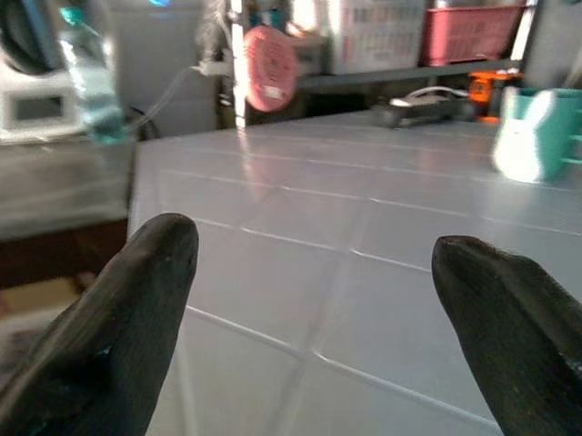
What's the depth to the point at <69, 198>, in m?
0.451m
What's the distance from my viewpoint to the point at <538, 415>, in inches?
2.4in
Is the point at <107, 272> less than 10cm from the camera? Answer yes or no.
yes
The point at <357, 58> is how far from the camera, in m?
0.791m
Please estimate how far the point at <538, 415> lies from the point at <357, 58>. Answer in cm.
82.6cm
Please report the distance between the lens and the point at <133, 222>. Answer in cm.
38.4cm
